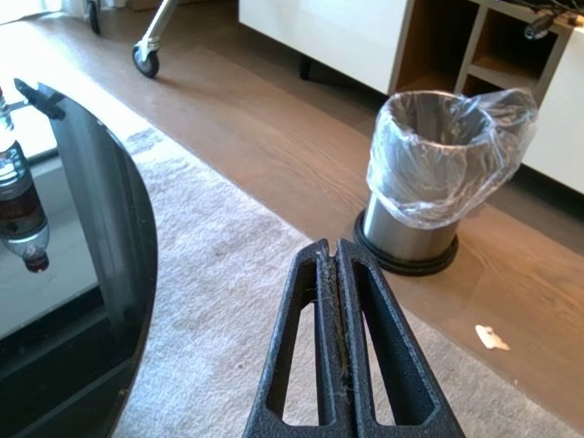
Is the trash bin seen at (424, 172) wider than 0.1m in width? Yes or no? Yes
Tell me which way the trash bin seen at (424, 172) should move sideways to be centred in the frame. left
